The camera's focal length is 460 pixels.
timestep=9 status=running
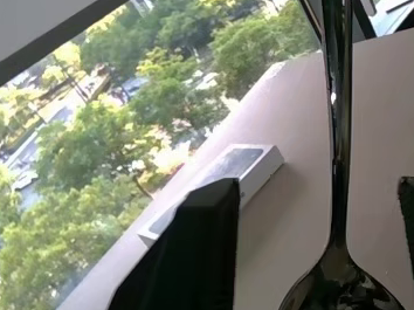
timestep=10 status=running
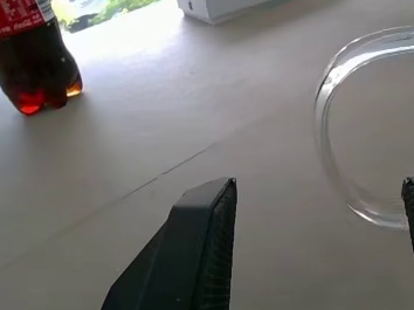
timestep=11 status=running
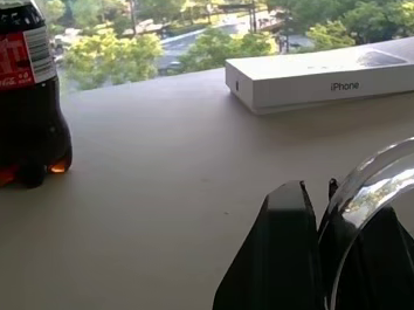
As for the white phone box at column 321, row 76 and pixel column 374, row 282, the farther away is the white phone box at column 321, row 76.
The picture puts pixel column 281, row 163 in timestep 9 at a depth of 530 mm.
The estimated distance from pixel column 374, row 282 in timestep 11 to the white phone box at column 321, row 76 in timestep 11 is 362 mm.
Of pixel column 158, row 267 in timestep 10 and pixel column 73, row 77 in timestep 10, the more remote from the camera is pixel column 73, row 77 in timestep 10.
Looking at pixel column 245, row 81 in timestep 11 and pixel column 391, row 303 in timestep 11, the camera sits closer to pixel column 391, row 303 in timestep 11.
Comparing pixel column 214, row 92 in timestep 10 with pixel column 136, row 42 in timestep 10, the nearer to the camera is pixel column 214, row 92 in timestep 10.
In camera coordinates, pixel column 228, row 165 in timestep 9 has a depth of 559 mm.
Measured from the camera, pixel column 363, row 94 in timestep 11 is 419 mm away.
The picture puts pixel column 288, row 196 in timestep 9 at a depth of 472 mm.
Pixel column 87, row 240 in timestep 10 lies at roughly 225 mm from the camera.
